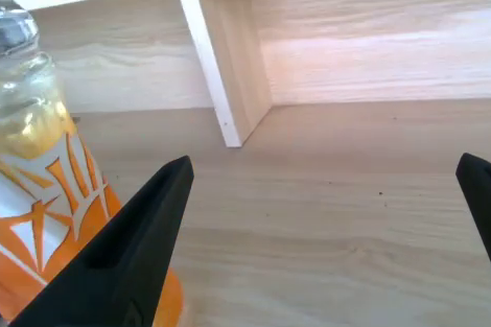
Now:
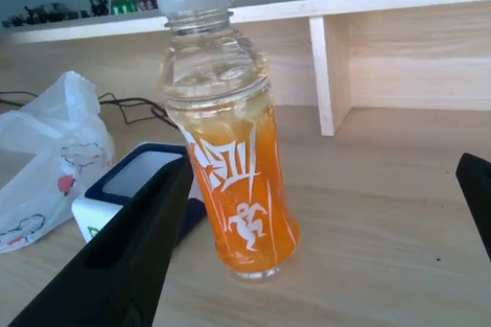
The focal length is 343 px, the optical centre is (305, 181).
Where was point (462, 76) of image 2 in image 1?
[400, 58]
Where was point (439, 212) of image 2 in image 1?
[364, 262]
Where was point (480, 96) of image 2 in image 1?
[424, 82]
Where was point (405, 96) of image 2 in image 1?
[335, 87]
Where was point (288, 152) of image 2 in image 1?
hidden
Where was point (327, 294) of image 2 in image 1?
out of view
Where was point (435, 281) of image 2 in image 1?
out of view
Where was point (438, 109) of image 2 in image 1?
[375, 101]
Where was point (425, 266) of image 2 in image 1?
out of view
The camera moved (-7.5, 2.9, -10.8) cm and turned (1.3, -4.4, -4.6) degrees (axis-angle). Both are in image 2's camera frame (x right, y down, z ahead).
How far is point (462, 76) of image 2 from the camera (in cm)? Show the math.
Same point in image 1: (400, 58)
Lens distortion: small
With the camera's turn undone = (400, 58) rotated by (-1.3, 4.4, 4.6) degrees = (438, 73)
Shift in x = 438 − 462 = -24 px
Pixels from centre = 438 − 305 = 133 px
Depth = (focal length × move right − pixels from centre × move ahead) / shift = (343 × (-7.5) − 133 × (-10.8)) / (-24) = (-2572.5 − (-1436.4)) / (-24) = -1136.1 / (-24) = 47.3 cm
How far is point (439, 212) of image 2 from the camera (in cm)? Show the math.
Same point in image 1: (364, 262)
Lens distortion: small
With the camera's turn undone = (364, 262) rotated by (-1.3, 4.4, 4.6) degrees = (385, 277)
Shift in y = 277 − 212 = 65 px
Pixels from centre = 277 − 181 = 96 px
Depth = (focal length × move down − pixels from centre × move ahead) / shift = (343 × 2.9 − 96 × (-10.8)) / 65 = (994.7 − (-1036.8)) / 65 = 2031.5 / 65 = 31.3 cm
